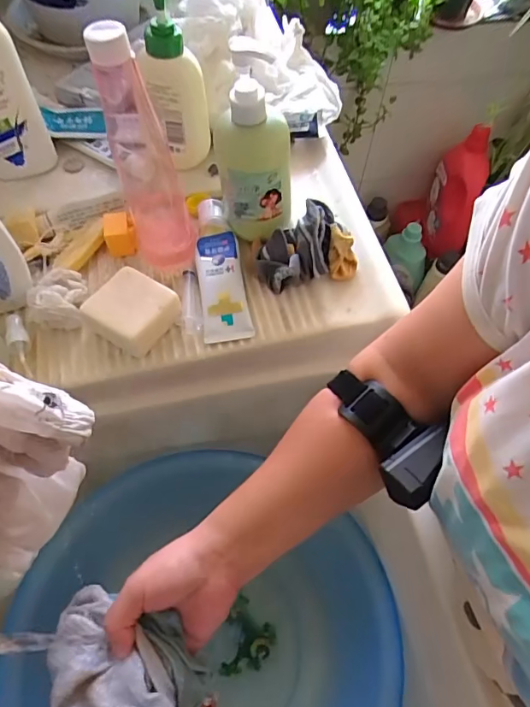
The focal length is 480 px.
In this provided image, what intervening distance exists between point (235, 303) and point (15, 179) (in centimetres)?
30.5

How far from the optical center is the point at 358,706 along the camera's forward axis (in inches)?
19.62

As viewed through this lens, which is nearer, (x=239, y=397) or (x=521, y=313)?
(x=521, y=313)

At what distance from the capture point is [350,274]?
1.611ft

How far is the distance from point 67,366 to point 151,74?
29.4cm

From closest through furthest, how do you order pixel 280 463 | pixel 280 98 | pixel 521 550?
1. pixel 521 550
2. pixel 280 463
3. pixel 280 98

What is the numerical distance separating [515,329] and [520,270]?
1.21 inches

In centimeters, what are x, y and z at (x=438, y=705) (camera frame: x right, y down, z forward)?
(16.4, 33.4, 43.5)

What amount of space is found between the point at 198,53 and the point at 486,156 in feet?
3.673

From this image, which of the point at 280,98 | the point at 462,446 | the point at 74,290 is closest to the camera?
the point at 462,446

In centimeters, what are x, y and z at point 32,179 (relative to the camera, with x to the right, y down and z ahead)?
(-26.2, -19.7, 55.2)

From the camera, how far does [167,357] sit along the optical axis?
1.480 ft

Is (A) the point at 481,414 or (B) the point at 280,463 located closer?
(A) the point at 481,414

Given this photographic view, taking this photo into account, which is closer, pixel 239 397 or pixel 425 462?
pixel 425 462

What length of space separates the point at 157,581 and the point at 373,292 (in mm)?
328

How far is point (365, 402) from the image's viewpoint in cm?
34.0

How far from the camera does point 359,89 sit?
1.281 metres

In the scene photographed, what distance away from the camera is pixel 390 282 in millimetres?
488

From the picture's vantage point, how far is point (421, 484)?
0.304 meters

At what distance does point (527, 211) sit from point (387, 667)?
0.504 meters

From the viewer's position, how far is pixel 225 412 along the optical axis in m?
0.526

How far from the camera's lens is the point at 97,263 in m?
0.515

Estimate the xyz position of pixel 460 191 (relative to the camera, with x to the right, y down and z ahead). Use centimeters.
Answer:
(58.2, -47.9, 141.9)
